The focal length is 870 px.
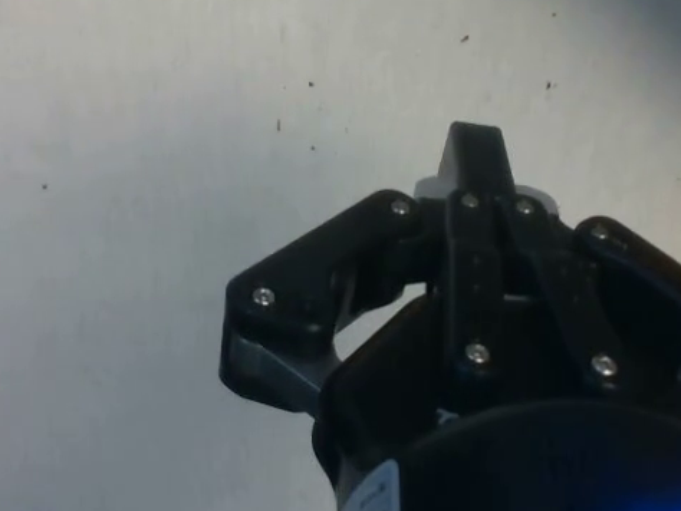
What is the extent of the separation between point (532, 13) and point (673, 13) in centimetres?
6.4

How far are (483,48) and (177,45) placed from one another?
13.9 centimetres

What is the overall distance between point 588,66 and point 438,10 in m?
0.074

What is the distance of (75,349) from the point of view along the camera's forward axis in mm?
454

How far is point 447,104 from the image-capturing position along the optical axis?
0.413 m

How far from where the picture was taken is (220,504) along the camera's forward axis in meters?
0.486

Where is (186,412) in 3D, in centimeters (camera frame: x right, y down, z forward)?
(-8.3, 8.4, 46.7)

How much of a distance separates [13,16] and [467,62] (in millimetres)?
205

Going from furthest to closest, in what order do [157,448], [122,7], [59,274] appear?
[157,448], [59,274], [122,7]

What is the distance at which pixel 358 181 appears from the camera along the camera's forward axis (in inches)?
16.72

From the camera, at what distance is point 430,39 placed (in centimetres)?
40.3

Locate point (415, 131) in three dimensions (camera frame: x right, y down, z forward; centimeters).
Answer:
(3.6, -5.9, 41.7)

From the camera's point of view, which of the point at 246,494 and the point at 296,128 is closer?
the point at 296,128

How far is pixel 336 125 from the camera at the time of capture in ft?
1.364

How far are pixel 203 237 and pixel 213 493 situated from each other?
0.150 metres

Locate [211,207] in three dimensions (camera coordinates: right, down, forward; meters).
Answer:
(-0.063, -0.023, 0.429)

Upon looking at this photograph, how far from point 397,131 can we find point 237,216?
0.288 feet

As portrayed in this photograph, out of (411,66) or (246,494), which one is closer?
(411,66)

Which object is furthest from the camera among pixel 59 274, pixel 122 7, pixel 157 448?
pixel 157 448

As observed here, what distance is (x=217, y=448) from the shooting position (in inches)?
18.67

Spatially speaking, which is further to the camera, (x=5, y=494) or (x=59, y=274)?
(x=5, y=494)

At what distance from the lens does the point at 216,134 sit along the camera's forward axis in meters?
0.417

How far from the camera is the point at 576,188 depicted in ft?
1.399
